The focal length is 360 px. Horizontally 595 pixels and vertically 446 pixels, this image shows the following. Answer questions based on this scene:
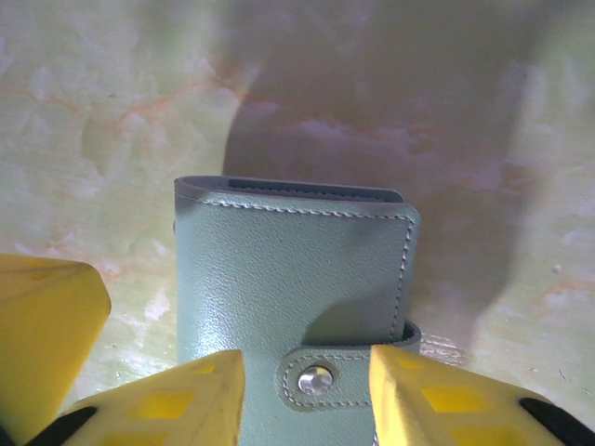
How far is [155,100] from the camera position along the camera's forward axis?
125mm

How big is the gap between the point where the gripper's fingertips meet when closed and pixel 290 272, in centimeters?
2.4

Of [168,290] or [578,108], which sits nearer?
[578,108]

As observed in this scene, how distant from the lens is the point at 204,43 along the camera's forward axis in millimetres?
118

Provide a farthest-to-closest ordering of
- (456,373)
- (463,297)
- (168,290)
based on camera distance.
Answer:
1. (168,290)
2. (463,297)
3. (456,373)

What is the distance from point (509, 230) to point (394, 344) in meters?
0.050

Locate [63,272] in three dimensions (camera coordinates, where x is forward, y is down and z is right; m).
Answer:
(0.092, 0.013, -0.061)

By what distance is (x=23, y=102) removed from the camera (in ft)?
0.444

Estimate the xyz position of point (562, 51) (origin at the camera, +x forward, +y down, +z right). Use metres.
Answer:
(0.100, -0.048, 0.073)

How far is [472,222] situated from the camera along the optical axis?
0.373 feet

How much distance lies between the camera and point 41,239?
0.480 feet

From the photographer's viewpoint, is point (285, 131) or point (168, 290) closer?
point (285, 131)

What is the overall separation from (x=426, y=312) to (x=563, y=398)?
0.053m

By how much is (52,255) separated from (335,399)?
125 millimetres

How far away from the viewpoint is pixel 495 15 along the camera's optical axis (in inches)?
3.99

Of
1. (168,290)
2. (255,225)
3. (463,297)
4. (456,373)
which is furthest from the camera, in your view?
(168,290)

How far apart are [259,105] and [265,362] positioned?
8.1 centimetres

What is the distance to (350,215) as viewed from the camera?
0.096 metres

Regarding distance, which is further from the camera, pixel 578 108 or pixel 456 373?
pixel 578 108

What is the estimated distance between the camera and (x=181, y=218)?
0.103 metres

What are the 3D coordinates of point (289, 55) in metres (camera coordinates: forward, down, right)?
(0.114, -0.053, -0.003)

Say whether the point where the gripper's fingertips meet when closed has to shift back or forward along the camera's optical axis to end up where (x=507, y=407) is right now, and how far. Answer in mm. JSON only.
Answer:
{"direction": "back", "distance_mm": 32}

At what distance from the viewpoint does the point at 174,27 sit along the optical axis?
119mm

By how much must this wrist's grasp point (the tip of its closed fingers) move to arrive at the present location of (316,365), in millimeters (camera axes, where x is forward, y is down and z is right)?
(11, 5, 3)

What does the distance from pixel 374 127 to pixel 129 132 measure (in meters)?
0.086

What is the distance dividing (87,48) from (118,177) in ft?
0.151

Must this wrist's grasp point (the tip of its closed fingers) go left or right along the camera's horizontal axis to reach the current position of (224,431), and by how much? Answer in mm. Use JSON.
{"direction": "left", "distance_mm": 17}
